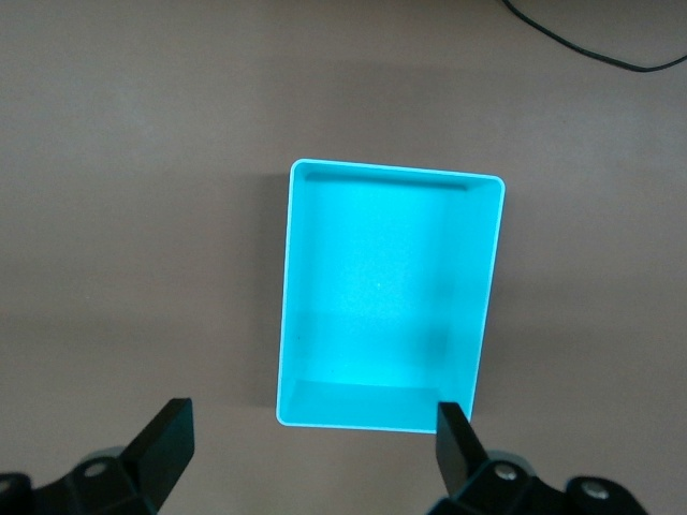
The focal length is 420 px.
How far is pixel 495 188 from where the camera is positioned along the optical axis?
473mm

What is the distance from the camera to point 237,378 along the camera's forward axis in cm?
60.0

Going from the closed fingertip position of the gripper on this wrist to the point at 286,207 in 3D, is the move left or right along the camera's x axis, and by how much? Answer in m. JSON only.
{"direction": "left", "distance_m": 0.070}

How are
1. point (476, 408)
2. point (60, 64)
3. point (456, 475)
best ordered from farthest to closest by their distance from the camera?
point (476, 408) > point (60, 64) > point (456, 475)

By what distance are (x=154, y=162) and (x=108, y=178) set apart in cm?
6.4

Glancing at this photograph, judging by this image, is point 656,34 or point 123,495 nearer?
point 123,495

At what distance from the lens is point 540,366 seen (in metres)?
0.614

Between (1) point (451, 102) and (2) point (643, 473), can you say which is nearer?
(1) point (451, 102)

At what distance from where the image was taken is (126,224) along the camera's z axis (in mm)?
557

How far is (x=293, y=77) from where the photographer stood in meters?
0.532

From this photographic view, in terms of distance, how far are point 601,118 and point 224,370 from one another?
0.628 m

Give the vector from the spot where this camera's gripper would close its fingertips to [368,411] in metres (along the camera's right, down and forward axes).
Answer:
(0.040, 0.139, 0.376)

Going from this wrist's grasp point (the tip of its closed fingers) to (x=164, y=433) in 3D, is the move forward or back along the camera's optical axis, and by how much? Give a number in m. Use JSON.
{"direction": "back", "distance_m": 0.038}

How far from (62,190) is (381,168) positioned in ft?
1.396

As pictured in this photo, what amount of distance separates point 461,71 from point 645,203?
1.051ft

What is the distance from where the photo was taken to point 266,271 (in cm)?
57.5

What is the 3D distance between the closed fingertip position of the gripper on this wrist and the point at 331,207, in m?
0.418

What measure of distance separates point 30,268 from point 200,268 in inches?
9.08

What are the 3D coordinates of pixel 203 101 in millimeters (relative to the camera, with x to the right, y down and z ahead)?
(-184, -204, 533)

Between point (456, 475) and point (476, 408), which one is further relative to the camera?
point (476, 408)

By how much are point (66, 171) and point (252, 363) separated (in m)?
0.359

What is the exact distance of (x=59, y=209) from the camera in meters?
0.550

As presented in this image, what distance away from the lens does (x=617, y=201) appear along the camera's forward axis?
1.888 ft

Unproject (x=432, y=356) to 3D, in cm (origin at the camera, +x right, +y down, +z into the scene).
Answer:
(12.4, 14.1, 60.1)

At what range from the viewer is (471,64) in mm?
538

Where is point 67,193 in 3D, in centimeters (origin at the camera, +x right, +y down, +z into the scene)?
(-37.1, -8.7, 54.7)

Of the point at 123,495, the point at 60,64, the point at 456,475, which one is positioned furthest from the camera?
the point at 60,64
